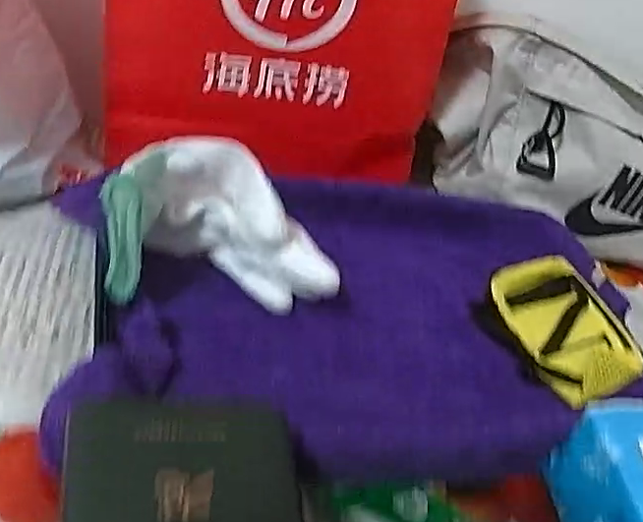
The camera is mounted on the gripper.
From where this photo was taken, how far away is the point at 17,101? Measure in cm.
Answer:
Maybe 33cm.
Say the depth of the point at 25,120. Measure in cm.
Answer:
It's 35cm away.
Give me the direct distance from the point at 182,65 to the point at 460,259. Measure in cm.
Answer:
Straight line: 23cm.
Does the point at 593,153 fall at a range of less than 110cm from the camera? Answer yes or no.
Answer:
yes
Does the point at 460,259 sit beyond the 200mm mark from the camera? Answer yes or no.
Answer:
yes
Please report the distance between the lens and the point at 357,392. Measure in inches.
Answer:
It's about 12in away.
